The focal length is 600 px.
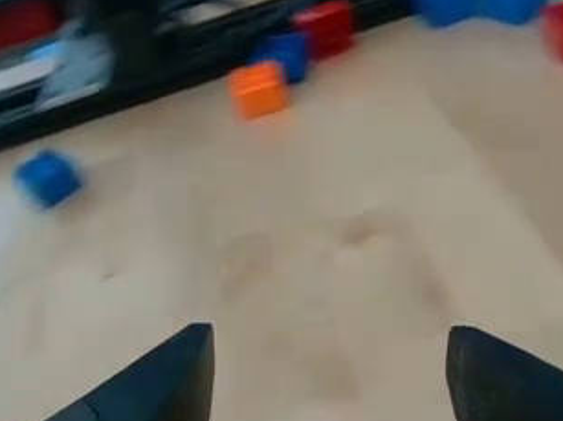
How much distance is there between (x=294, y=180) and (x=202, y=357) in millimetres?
246

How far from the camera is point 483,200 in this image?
11.00 inches

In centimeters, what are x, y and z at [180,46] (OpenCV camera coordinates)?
(-7.8, -12.6, 46.8)

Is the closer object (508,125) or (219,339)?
(219,339)

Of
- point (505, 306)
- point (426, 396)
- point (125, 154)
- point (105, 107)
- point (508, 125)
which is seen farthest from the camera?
point (105, 107)

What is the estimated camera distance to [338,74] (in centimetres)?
41.2

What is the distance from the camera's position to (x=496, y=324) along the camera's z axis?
0.735 feet

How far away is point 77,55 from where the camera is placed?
1.625ft

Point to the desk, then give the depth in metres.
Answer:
(294, 251), 0.286 metres

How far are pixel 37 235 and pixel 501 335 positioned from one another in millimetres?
271

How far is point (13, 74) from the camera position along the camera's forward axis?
57.1 centimetres

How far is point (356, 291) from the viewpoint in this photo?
10.07 inches

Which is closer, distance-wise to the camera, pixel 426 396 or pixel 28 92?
pixel 426 396

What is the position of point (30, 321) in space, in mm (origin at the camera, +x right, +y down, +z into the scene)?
(-128, 57, 298)

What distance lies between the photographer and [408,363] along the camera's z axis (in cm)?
22.1

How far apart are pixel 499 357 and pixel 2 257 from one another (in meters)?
0.33

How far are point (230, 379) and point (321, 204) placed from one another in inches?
4.32

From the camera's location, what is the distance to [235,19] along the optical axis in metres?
0.48
